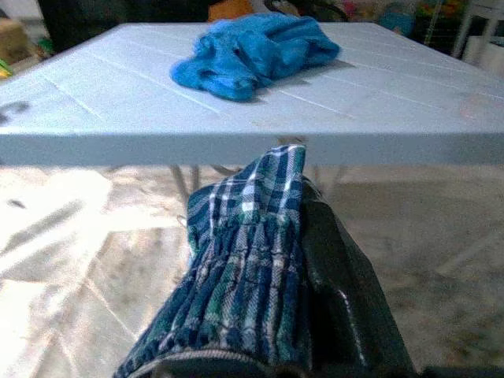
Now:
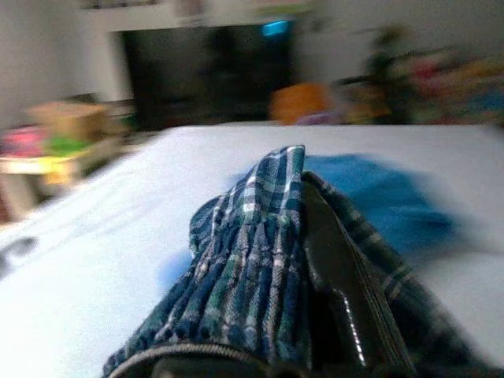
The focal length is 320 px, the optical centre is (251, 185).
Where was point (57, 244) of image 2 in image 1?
[73, 76]
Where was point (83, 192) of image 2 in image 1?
[69, 57]
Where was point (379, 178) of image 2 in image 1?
[291, 20]
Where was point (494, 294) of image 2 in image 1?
[350, 78]
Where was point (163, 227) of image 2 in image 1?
[148, 67]
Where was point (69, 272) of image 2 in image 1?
[94, 83]
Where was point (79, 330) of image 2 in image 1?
[121, 97]
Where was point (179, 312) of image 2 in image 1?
on the gripper
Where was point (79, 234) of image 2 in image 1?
[86, 72]
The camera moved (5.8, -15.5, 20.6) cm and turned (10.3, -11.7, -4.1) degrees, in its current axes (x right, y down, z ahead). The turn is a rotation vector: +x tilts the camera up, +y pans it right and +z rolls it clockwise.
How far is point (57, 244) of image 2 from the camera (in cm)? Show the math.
In image 1: (73, 76)
Lens distortion: small
With the camera's turn undone = (73, 76) rotated by (-10.3, 11.7, 4.1) degrees = (162, 135)
Shift in y = 135 - 244 = -109 px
Pixels from centre = 135 - 185 = -50 px
Depth = (focal length * move down - pixels from centre * move ahead) / shift = (320 * (-15.5) - (-50) * 20.6) / (-109) = (-4960 - (-1030)) / (-109) = -3930 / (-109) = 36.1 cm
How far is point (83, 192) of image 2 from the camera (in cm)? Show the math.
In image 1: (69, 57)
Lens distortion: small
With the camera's turn undone = (69, 57) rotated by (-10.3, 11.7, 4.1) degrees = (161, 119)
Shift in x = 161 - 83 = 78 px
Pixels from centre = 161 - 251 = -90 px
Depth = (focal length * move right - pixels from centre * move ahead) / shift = (320 * 5.8 - (-90) * 20.6) / 78 = (1856 - (-1854)) / 78 = 3710 / 78 = 47.6 cm
